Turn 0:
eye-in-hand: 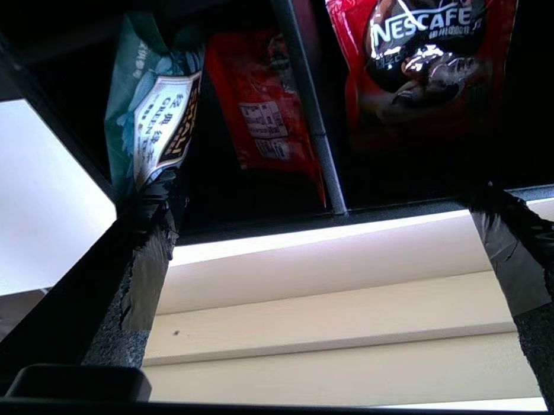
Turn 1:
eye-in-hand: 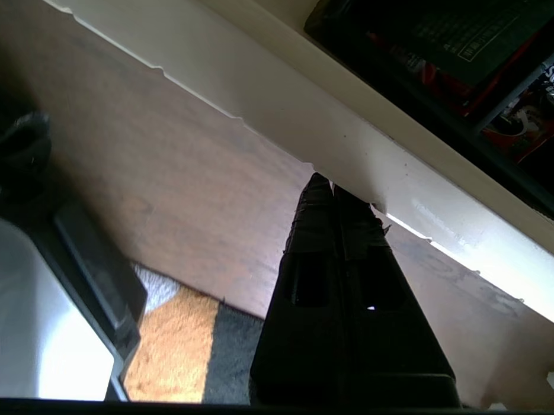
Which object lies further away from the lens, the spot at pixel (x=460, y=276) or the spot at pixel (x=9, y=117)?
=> the spot at pixel (x=460, y=276)
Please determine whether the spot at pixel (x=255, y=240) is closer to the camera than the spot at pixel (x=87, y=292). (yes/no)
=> no
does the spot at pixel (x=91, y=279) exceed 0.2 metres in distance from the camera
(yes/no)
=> yes
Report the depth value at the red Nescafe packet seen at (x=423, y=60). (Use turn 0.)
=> about 0.139 metres
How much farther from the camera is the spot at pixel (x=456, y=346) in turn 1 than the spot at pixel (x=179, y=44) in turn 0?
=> 0.515 metres
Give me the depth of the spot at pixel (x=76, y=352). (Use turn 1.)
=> about 0.325 metres
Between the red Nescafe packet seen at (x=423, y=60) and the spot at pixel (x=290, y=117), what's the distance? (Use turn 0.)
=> about 0.055 metres
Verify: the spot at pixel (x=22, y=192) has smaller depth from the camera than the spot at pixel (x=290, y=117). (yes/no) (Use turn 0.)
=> no
